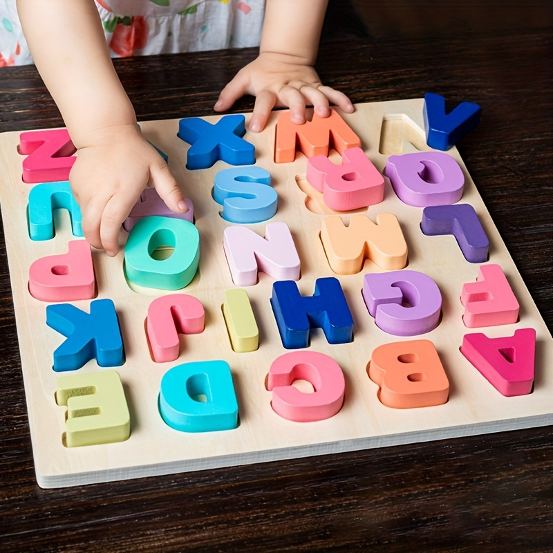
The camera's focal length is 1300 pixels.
From this vantage point, how far off is the blue letter x?
Answer:
79.8 centimetres, roughly.
Tell me the actual length of the blue letter x.
Answer:
around 4.8 centimetres
What's the distance from my viewpoint to the orange letter m block at x=312, y=137?
Answer:
Its depth is about 81.4 centimetres.
what length is the orange letter m block at x=312, y=137
Answer:
Approximately 5.0 centimetres.
